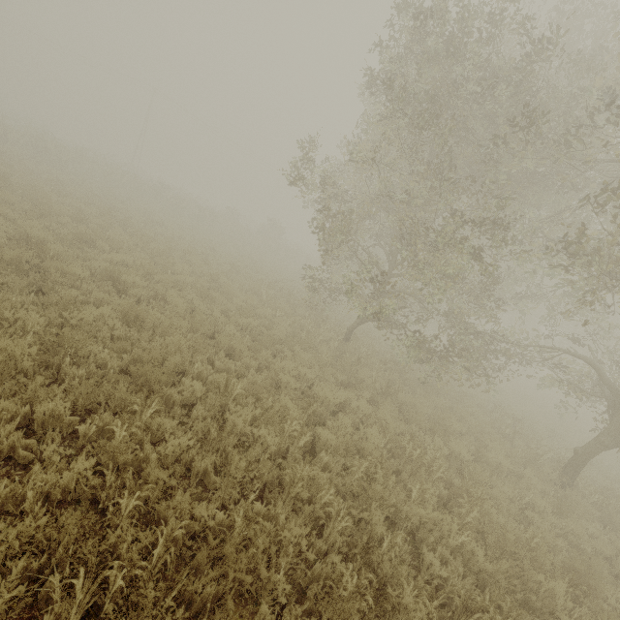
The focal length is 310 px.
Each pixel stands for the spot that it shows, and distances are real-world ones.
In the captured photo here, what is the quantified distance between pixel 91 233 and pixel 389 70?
35.8 ft

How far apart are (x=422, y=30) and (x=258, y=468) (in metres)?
11.7

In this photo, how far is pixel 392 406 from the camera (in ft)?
30.3

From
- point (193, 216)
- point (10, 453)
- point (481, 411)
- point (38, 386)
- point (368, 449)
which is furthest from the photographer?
point (193, 216)

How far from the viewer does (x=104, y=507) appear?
3.60 meters

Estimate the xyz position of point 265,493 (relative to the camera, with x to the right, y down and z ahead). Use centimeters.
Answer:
(-66, 275, 465)

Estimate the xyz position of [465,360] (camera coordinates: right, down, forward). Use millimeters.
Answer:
(5584, 1826, 11133)

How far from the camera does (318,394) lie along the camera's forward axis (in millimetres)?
7523

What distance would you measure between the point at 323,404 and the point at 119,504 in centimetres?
478

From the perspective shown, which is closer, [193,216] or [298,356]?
[298,356]

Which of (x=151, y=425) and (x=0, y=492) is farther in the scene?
(x=151, y=425)

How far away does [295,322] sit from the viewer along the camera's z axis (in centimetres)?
1168

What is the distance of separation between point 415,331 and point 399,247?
9.92ft

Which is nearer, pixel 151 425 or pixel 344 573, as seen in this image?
pixel 344 573

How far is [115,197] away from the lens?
68.1 feet

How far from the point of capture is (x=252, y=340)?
381 inches

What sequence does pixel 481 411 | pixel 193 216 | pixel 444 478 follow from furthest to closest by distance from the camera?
pixel 193 216 > pixel 481 411 > pixel 444 478

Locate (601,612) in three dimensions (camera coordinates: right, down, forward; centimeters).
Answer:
(464, 483, 495)

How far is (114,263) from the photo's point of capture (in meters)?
10.0

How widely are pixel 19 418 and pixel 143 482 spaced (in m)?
1.68
